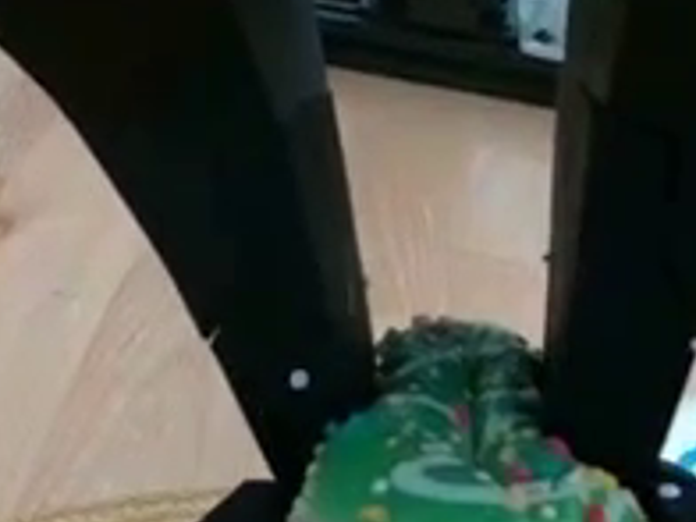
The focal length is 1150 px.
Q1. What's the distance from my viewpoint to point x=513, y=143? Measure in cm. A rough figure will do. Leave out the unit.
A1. 44

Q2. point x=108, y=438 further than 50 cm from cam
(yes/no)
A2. no

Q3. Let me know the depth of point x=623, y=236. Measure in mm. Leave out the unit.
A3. 90

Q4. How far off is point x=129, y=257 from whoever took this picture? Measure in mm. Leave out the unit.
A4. 337

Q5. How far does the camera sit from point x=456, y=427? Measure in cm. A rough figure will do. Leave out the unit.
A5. 10

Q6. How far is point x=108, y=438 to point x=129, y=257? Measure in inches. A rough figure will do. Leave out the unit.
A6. 3

